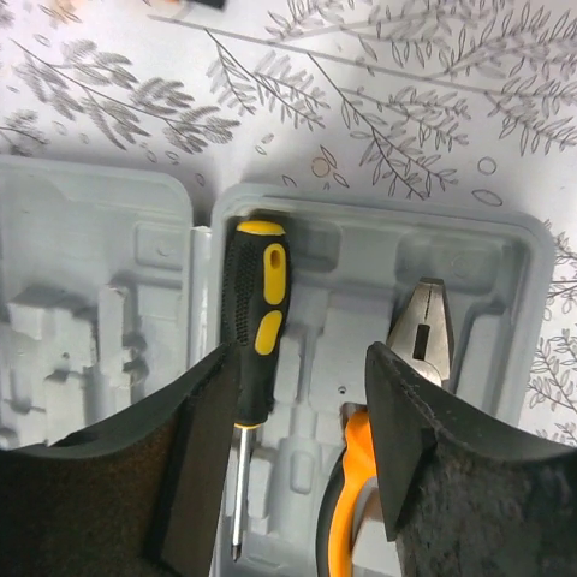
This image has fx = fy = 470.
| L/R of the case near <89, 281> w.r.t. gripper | left |
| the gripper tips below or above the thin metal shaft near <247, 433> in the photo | above |
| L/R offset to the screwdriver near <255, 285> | 0.017 m left |
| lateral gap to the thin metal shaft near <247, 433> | 0.024 m left |
